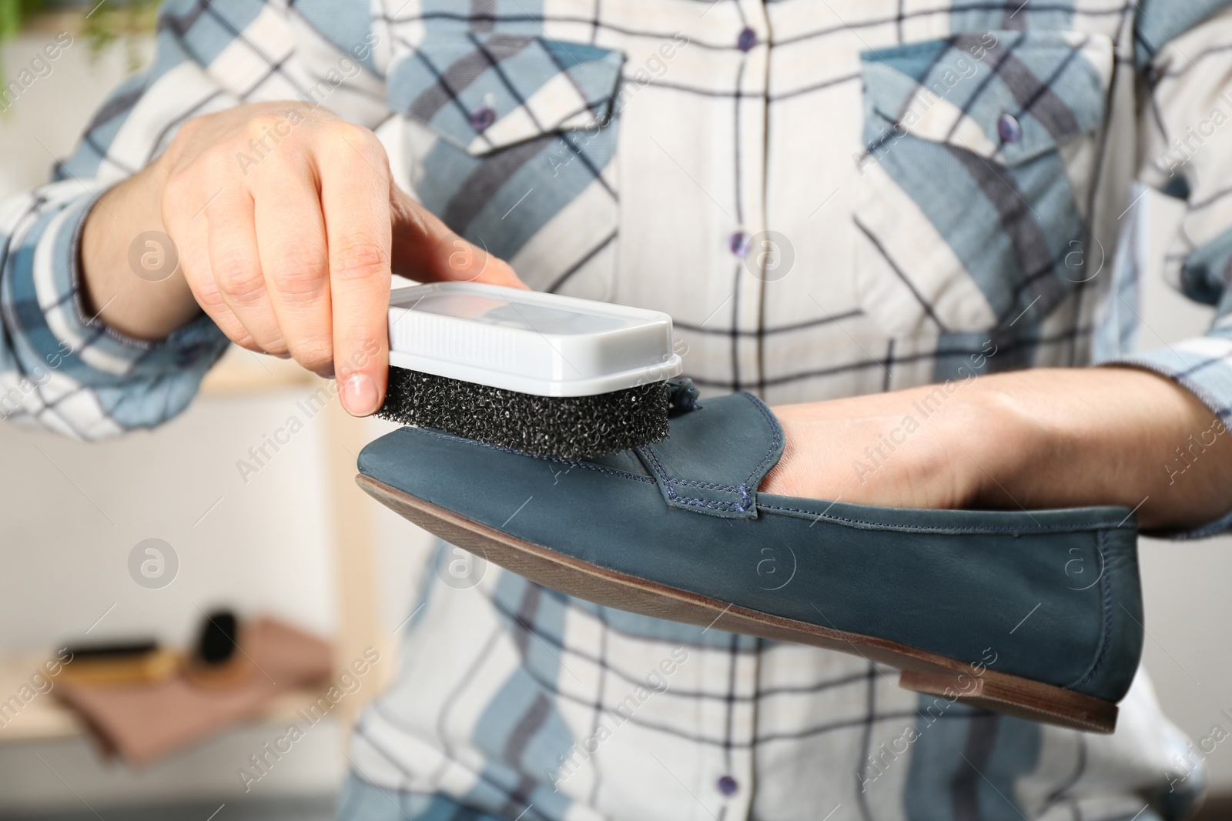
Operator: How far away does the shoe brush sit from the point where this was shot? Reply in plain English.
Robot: From the look of it, the shoe brush is 392 millimeters from the camera.
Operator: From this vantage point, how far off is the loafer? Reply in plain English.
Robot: The estimated depth of the loafer from the camera is 446 millimeters.
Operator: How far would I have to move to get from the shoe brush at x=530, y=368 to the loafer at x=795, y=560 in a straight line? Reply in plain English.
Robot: The loafer at x=795, y=560 lies at a distance from the shoe brush at x=530, y=368 of about 120 millimeters.
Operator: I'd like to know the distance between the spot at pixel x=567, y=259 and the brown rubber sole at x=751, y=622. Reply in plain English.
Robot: The direct distance between the spot at pixel x=567, y=259 and the brown rubber sole at x=751, y=622 works out to 182 millimeters.
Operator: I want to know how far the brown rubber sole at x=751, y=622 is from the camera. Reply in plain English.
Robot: The brown rubber sole at x=751, y=622 sits 445 millimeters from the camera.
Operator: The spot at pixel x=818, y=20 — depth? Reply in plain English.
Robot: Looking through the camera, the spot at pixel x=818, y=20 is about 538 millimeters away.
